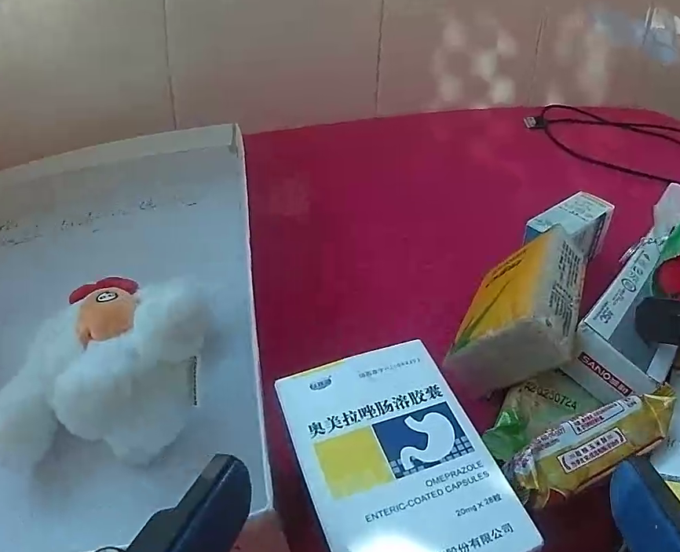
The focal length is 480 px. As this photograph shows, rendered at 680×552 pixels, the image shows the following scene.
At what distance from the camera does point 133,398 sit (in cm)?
14.2

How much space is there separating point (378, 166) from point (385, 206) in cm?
6.3

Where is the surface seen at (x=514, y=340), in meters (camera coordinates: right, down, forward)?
(0.065, 0.024, 0.171)

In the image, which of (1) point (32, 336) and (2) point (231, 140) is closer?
(1) point (32, 336)

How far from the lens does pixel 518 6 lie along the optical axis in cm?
44.4

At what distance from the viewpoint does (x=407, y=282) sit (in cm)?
26.4

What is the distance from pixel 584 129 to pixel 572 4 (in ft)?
0.536

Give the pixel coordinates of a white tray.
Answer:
(239, 263)

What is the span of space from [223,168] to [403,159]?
5.73 inches

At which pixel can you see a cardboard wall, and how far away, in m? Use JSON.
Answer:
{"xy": [277, 1], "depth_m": 0.377}

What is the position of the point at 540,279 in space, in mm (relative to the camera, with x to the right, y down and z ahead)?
(79, 0, 180)

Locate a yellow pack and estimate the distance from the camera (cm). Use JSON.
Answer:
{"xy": [521, 308], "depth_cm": 17.0}

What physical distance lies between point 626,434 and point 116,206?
13.84 inches

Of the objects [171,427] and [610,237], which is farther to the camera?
[610,237]

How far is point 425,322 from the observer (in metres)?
0.238

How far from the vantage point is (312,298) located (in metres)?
0.255

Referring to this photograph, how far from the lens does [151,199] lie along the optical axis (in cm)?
34.1

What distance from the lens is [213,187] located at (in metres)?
0.352

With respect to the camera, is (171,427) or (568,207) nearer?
(171,427)

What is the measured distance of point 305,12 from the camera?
0.390m

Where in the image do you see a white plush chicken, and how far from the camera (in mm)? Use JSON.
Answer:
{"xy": [105, 380], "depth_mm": 137}
